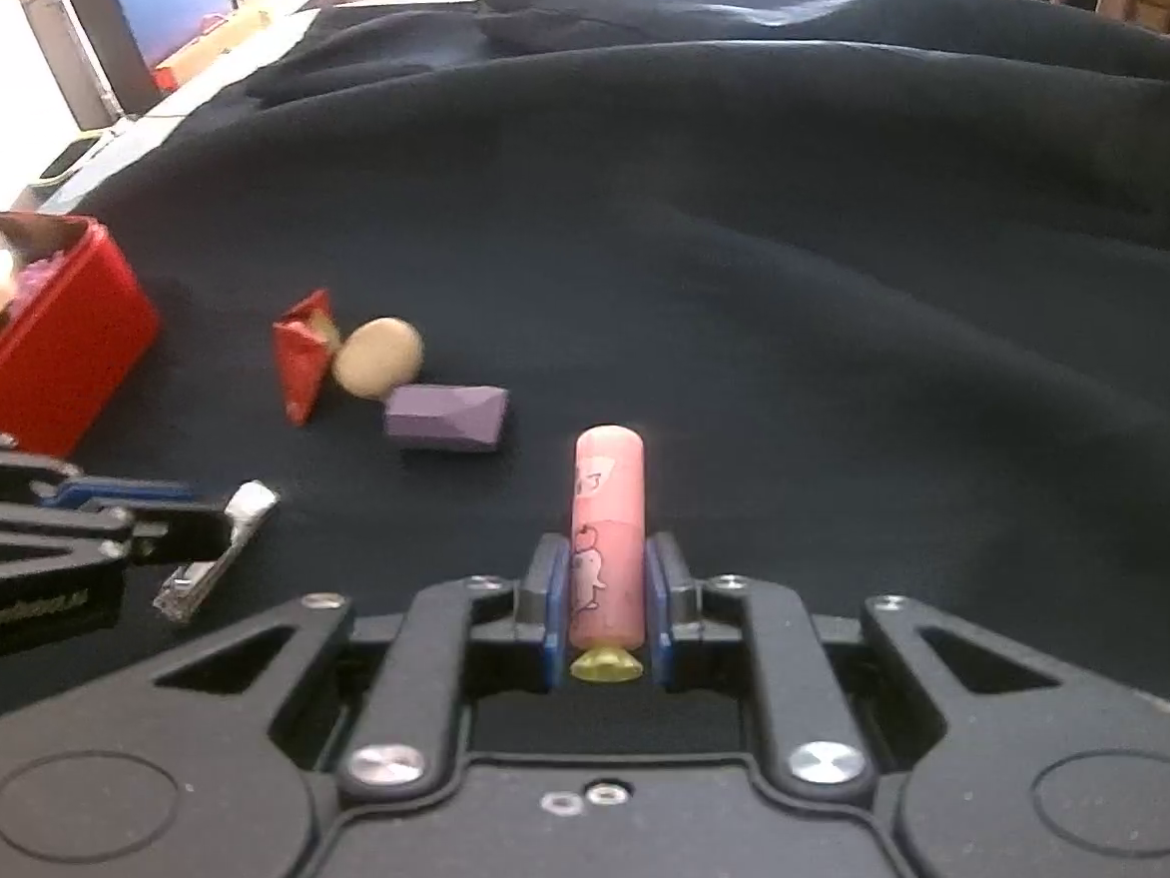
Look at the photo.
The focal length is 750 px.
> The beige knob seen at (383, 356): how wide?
3.2 centimetres.
